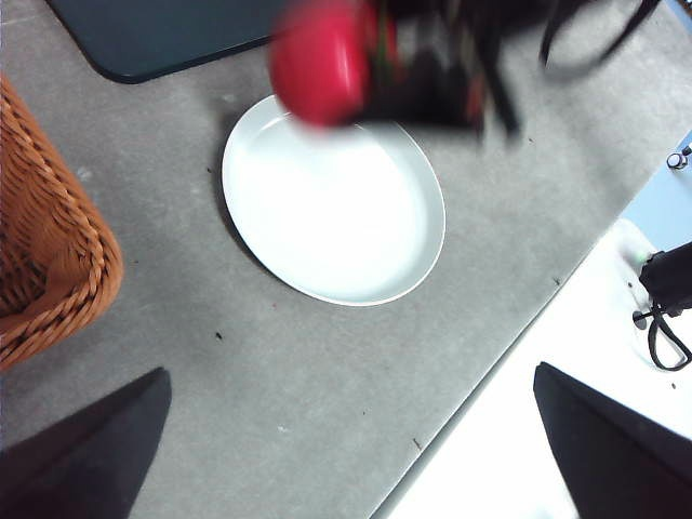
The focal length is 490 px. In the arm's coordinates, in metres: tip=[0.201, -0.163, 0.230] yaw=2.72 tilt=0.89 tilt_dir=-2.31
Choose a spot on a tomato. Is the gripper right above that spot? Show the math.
Tomato: at (321, 60)
Where the gripper would land: (230, 459)
Gap right in the picture ≈ -0.004 m
Gap up in the picture ≈ 0.143 m
Picture right, in the arm's axes = (cos(yaw), sin(yaw)) = (cos(2.72), sin(2.72)) = (-0.912, 0.409)
Picture up, in the arm's axes = (-sin(yaw), cos(yaw)) = (-0.409, -0.912)
Move = gap right × picture right + gap up × picture up = -0.004 × (-0.912, 0.409) + 0.143 × (-0.409, -0.912) = (-0.055, -0.132) m
New position = tip + move = (0.201, -0.163) + (-0.055, -0.132) = (0.146, -0.295) m
Length of the move = √((-0.055)² + (-0.132)²) = 0.143 m
Lined up (within 0.02 m)? 0.143 ≥ 0.02, so no
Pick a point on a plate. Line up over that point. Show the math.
Plate: at (324, 249)
Where the gripper would land: (230, 459)
Gap right in the picture ≈ 0.052 m
Gap up in the picture ≈ 0.150 m
Picture right, in the arm's axes = (cos(yaw), sin(yaw)) = (cos(2.72), sin(2.72)) = (-0.912, 0.409)
Picture up, in the arm's axes = (-sin(yaw), cos(yaw)) = (-0.409, -0.912)
Move = gap right × picture right + gap up × picture up = 0.052 × (-0.912, 0.409) + 0.150 × (-0.409, -0.912) = (-0.109, -0.116) m
New position = tip + move = (0.201, -0.163) + (-0.109, -0.116) = (0.092, -0.279) m
Length of the move = √((-0.109)² + (-0.116)²) = 0.159 m
Lined up to begin with (within 0.02 m)? 0.159 ≥ 0.02, so no
